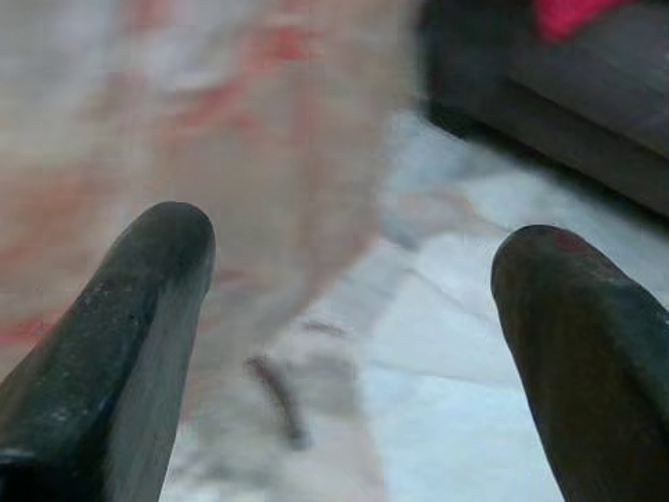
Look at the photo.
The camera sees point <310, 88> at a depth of 47.9 cm.
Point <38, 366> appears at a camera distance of 6.0 cm.
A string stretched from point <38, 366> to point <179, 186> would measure 35.9 cm.
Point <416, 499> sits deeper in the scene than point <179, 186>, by 41.3 cm.
